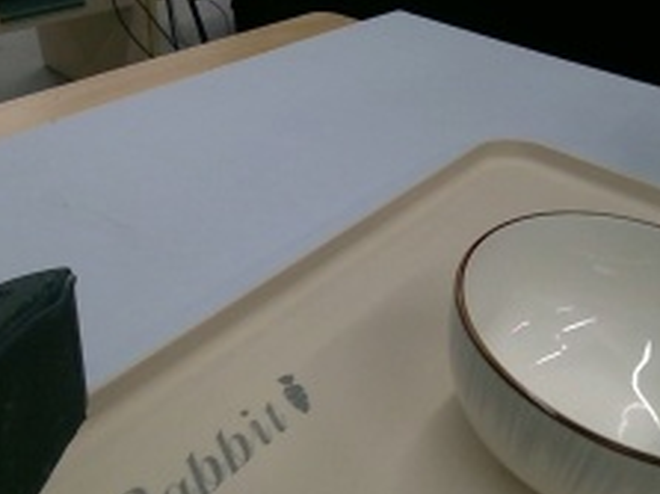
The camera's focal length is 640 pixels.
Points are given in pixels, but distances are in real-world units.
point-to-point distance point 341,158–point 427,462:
22.5 centimeters
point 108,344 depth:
26.5 centimeters
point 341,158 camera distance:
40.7 centimeters
